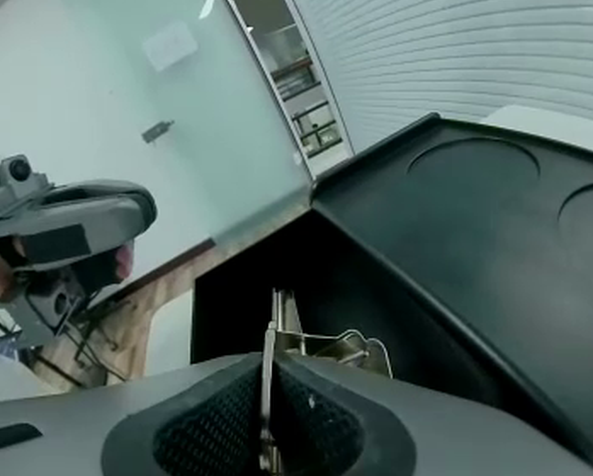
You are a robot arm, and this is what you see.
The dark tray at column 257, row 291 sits 0.21 m from the camera.
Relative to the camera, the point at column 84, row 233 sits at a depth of 0.11 m.
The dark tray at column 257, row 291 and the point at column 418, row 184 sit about 0.15 m from each other.
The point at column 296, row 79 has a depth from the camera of 2.04 m.
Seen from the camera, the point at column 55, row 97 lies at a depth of 1.12 m.
